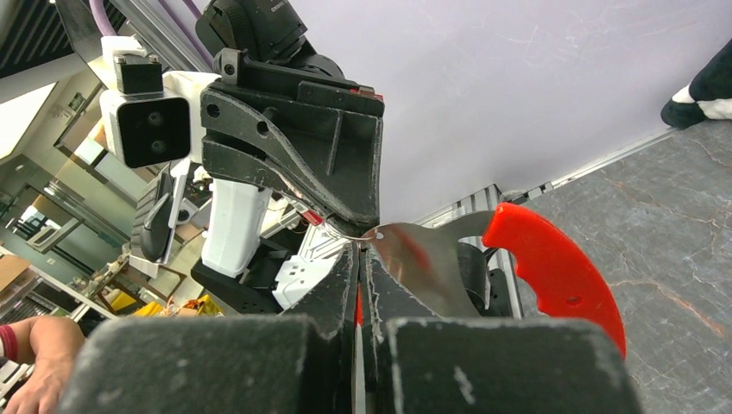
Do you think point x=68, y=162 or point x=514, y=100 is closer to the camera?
Point x=514, y=100
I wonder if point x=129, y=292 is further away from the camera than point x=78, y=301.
Yes
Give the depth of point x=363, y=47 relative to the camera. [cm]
59 centimetres
